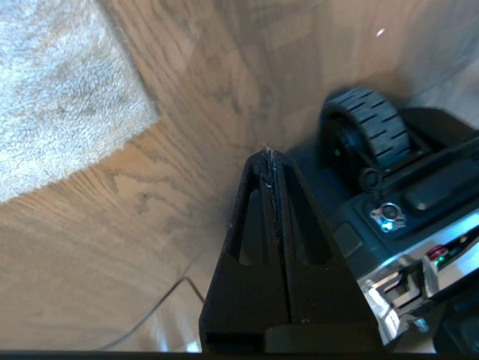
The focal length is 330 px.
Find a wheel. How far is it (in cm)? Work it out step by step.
Pixel: (362, 121)
Edge pixels: (322, 128), (406, 128)
Size in pixels = 406 - 322 = 84 px
Actual size ≈ 11.7 cm
Depth = focal length · actual size / size in pixels = 330 · 11.7 / 84 = 46.0 cm
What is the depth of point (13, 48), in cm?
25.8
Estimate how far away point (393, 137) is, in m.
0.430
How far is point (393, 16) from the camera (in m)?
0.434
